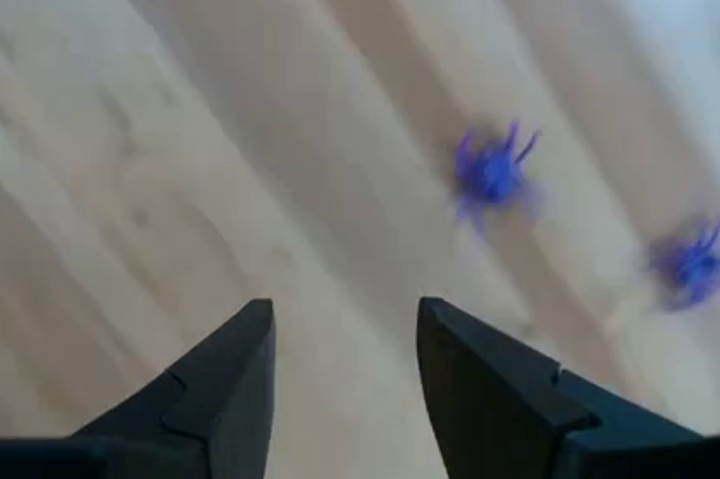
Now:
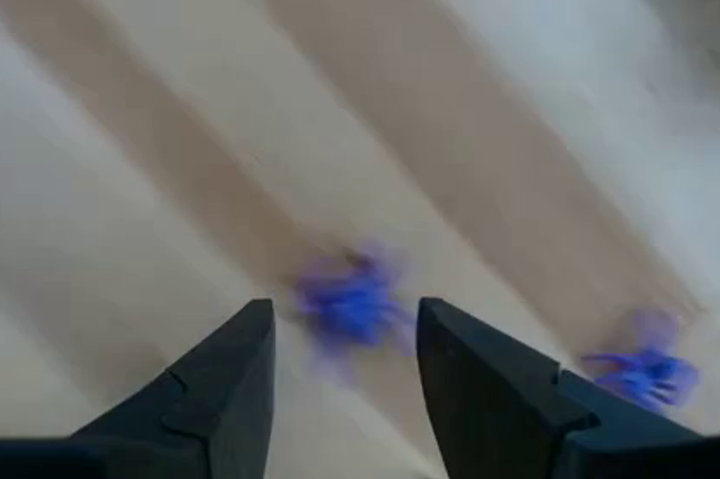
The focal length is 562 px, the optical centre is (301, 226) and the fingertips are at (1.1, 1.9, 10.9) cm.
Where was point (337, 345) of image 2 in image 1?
[475, 204]
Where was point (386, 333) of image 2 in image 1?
[513, 199]
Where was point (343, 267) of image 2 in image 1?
[486, 141]
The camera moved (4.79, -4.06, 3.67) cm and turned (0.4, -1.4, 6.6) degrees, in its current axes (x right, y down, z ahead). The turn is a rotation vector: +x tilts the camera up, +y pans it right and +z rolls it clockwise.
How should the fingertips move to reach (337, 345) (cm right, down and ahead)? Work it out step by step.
Same point in image 1: (475, 204)
Lens distortion: small
With the camera's turn undone = (475, 204) rotated by (-0.4, 1.4, -6.6) degrees = (487, 187)
Disparity in y = 187 - 345 = -158 px
Pixels from centre = 187 - 226 = -39 px
Depth = (focal length · move down - pixels from centre · move ahead) / disparity = (562 · (-4.06) - (-39) · 3.67) / (-158) = (-2281.72 - (-143.13)) / (-158) = -2138.59 / (-158) = 13.5 cm
Right of the camera = (x - centre x) · depth / focal length = (337 - 301) · 13.5 / 562 = 0.9 cm
Down from the camera = (y - centre y) · depth / focal length = (345 - 226) · 13.5 / 562 = 2.9 cm
From the fingertips = (right, down, depth) - fingertips = (0.9, 2.9, 13.5) - (1.1, 1.9, 10.9) = (-0.2, 1.0, 2.6) cm
Between the fingers? no
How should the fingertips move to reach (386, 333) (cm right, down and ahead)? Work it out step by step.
Same point in image 1: (513, 199)
Lens distortion: small
With the camera's turn undone = (513, 199) rotated by (-0.4, 1.4, -6.6) degrees = (524, 177)
Disparity in y = 177 - 333 = -156 px
Pixels from centre = 177 - 226 = -49 px
Depth = (focal length · move down - pixels from centre · move ahead) / disparity = (562 · (-4.06) - (-49) · 3.67) / (-156) = (-2281.72 - (-179.83)) / (-156) = -2101.89 / (-156) = 13.5 cm
Right of the camera = (x - centre x) · depth / focal length = (386 - 301) · 13.5 / 562 = 2.0 cm
Down from the camera = (y - centre y) · depth / focal length = (333 - 226) · 13.5 / 562 = 2.6 cm
From the fingertips = (right, down, depth) - fingertips = (2.0, 2.6, 13.5) - (1.1, 1.9, 10.9) = (0.9, 0.7, 2.6) cm
Between the fingers? no
